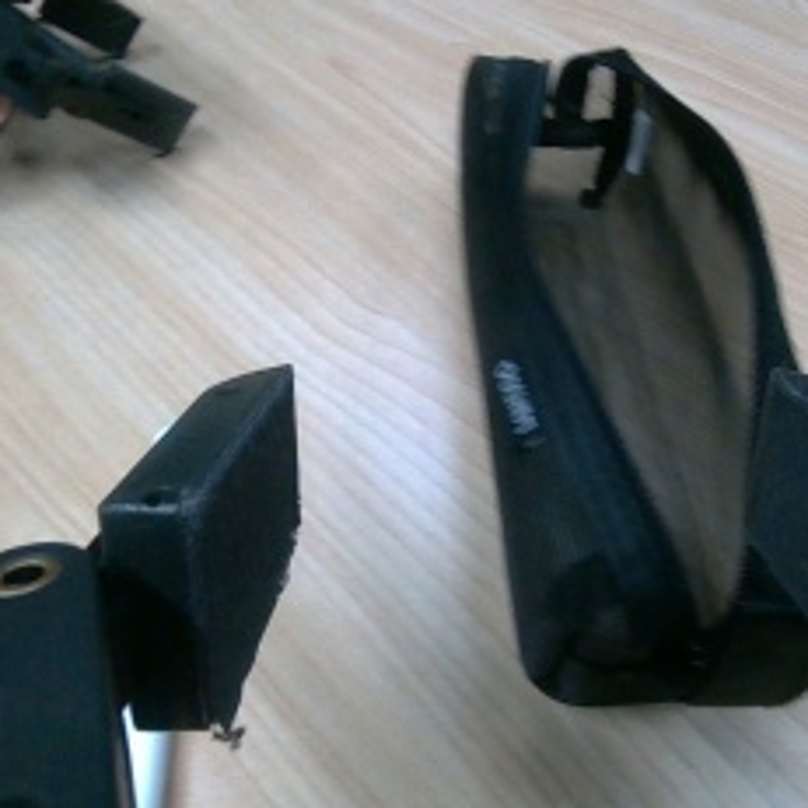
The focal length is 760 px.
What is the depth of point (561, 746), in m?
0.183
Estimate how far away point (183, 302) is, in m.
0.270
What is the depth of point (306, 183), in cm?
31.3
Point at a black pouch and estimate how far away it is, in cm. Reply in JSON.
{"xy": [634, 344], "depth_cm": 26.3}
